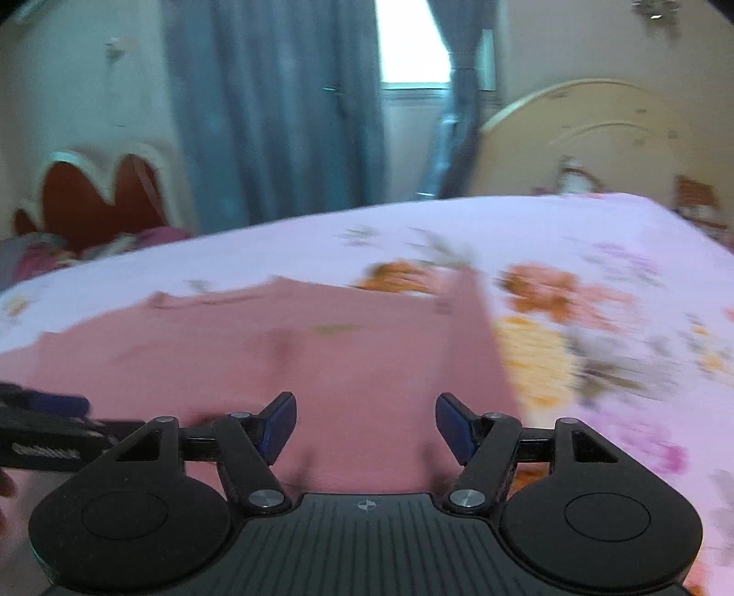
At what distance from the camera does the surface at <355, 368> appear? Approx. 0.266 m.
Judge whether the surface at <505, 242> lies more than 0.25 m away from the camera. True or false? True.
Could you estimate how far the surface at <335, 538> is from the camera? Approx. 0.048 m.
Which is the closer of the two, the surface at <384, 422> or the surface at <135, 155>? The surface at <384, 422>.
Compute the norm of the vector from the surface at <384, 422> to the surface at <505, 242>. Approx. 0.313 m.
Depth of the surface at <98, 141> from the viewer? Approx. 1.110 m.
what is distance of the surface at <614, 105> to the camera Approx. 0.988 m.
